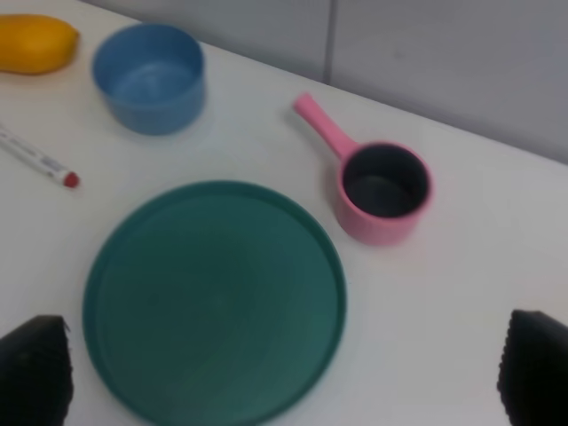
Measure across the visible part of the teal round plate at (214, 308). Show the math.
Actual size ≈ 22.6 cm
Opposite edges: (83, 303), (345, 303)
Size in the image = 345 − 83 = 262 px
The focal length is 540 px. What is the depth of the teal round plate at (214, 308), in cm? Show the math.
Distance from the camera = focal length × actual size / size in the image = 540 × 22.6 / 262 = 46.6 cm
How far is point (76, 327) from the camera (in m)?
0.469
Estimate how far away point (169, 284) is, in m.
0.490
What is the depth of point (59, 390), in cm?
11.0
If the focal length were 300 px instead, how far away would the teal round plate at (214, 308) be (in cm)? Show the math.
Distance from the camera = focal length × actual size / size in the image = 300 × 22.6 / 262 = 25.9 cm
